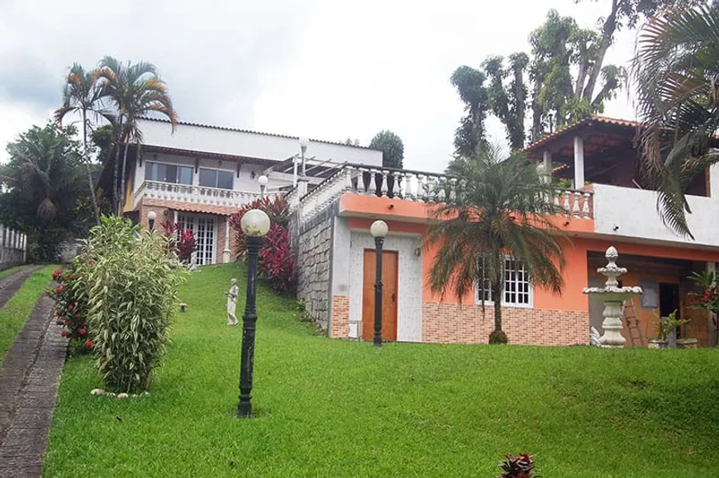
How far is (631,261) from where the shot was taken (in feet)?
62.7

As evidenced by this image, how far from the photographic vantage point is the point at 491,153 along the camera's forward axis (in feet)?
42.0

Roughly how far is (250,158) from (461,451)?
23.2 metres

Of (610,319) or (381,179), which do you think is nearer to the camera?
(610,319)

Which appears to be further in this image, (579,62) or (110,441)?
(579,62)

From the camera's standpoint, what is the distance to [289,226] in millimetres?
19750

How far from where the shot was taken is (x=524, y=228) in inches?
491

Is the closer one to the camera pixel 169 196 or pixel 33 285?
pixel 33 285

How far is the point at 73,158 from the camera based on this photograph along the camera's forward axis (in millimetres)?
31875

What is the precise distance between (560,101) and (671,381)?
19347 millimetres

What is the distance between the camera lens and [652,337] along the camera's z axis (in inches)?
738

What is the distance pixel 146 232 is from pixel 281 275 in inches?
361

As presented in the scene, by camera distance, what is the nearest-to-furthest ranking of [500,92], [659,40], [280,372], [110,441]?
[110,441], [659,40], [280,372], [500,92]

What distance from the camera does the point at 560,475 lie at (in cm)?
650

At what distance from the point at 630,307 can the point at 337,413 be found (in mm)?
13175

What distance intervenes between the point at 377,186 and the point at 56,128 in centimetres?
2263

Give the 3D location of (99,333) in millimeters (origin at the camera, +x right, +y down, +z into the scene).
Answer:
(-2985, 1082, 8148)

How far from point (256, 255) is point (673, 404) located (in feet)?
17.9

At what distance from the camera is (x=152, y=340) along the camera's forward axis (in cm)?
823

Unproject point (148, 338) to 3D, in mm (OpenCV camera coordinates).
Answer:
(-2455, 1153, 8250)

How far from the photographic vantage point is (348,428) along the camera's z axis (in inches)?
287

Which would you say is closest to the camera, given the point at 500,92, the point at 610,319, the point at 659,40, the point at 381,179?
the point at 659,40

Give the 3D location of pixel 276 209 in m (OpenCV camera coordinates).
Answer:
(-2.35, -0.84, 20.09)
